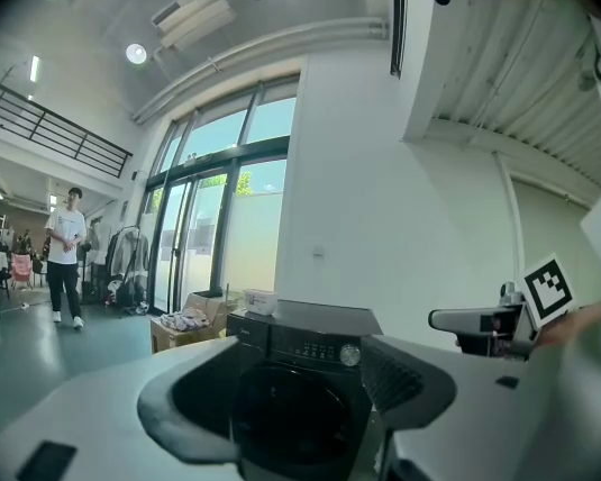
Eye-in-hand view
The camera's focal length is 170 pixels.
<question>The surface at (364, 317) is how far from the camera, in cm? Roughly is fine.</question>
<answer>The depth is 67 cm.</answer>
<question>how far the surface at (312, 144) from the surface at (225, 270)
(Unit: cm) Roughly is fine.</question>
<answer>I'd say 176 cm.</answer>
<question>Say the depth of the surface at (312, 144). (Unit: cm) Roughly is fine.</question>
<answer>163 cm, roughly.</answer>
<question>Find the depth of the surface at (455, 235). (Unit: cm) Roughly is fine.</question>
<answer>The surface at (455, 235) sits about 110 cm away.</answer>
